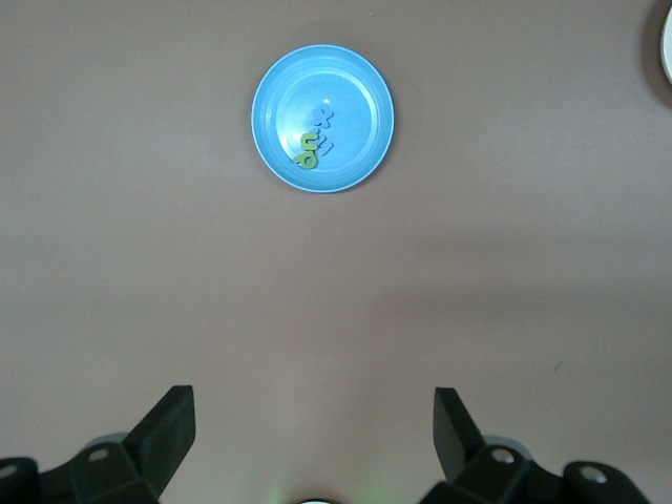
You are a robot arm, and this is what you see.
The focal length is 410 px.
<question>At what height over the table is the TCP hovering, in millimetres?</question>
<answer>The tips are 460 mm up.</answer>
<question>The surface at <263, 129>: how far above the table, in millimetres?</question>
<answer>Its height is 16 mm.</answer>
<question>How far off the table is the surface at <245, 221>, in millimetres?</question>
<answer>It's 0 mm up.</answer>
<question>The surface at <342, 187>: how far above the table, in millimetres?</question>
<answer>Its height is 21 mm.</answer>
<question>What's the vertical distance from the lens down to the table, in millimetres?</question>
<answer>It's 612 mm up.</answer>
